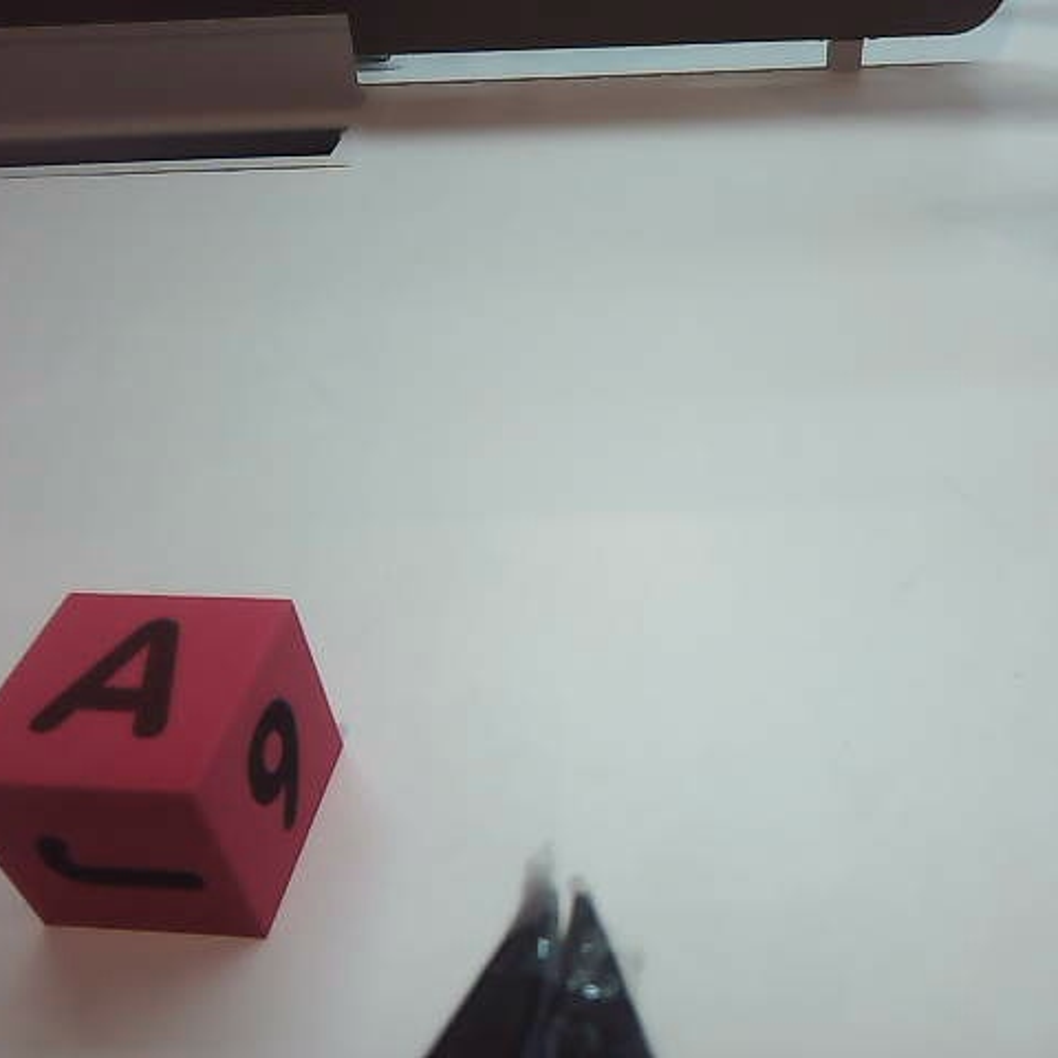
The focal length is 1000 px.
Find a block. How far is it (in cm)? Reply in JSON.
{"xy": [142, 776], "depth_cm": 18.6}
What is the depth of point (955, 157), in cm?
56.7
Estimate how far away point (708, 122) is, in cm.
62.3
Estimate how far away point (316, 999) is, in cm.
20.3
